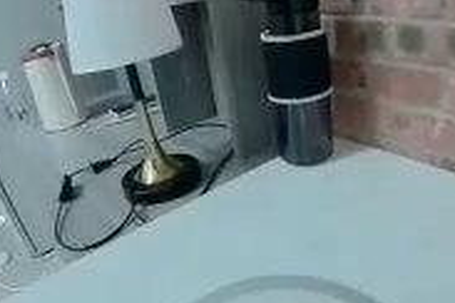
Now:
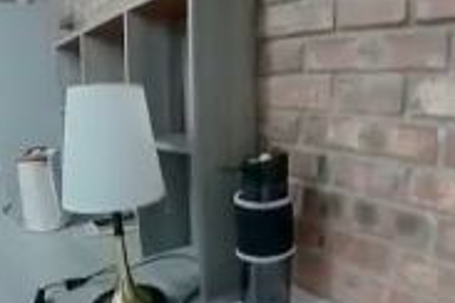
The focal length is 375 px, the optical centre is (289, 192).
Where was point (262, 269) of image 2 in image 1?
[300, 115]
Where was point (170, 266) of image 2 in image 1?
[198, 136]
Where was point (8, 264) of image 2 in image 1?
[32, 162]
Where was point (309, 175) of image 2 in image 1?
[341, 7]
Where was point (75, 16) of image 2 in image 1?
out of view
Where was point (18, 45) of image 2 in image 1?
out of view
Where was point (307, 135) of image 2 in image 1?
out of view
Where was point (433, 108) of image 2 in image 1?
out of view
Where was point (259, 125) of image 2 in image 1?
out of view
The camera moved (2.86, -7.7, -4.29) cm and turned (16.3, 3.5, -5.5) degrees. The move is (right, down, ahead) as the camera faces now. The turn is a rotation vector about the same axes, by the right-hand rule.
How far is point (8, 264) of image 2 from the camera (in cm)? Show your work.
In image 1: (32, 162)
Lens distortion: too large to triangulate
Depth by eye ≈ 73.9 cm
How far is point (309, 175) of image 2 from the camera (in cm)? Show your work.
In image 1: (341, 7)
Lens distortion: too large to triangulate
Depth by eye ≈ 60.9 cm
